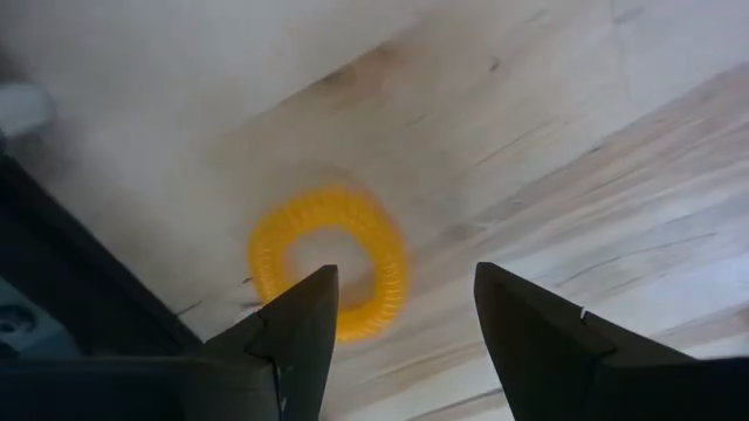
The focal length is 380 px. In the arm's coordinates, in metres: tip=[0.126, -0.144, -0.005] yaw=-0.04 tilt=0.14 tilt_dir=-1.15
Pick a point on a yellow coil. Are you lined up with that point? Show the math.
Yellow coil: pixel (334, 206)
Going straight down, the gripper lands at: (407, 261)
Offset right in the image ≈ -0.022 m
Offset up in the image ≈ 0.019 m
Image right, in the arm's axes = (cos(yaw), sin(yaw)) = (cos(-0.04), sin(-0.04)) = (0.999, -0.040)
Image up, in the arm's axes = (-sin(yaw), cos(yaw)) = (0.040, 0.999)
Move = offset right * image right + offset up * image up = -0.022 * (0.999, -0.040) + 0.019 * (0.040, 0.999) = (-0.021, 0.020) m
Goal = tip + move = (0.126, -0.144) + (-0.021, 0.020) = (0.105, -0.124) m
Length of the move = sqrt((-0.021)^2 + 0.020^2) = 0.029 m
Lined up (within 0.02 m)? 0.029 >= 0.02, so no
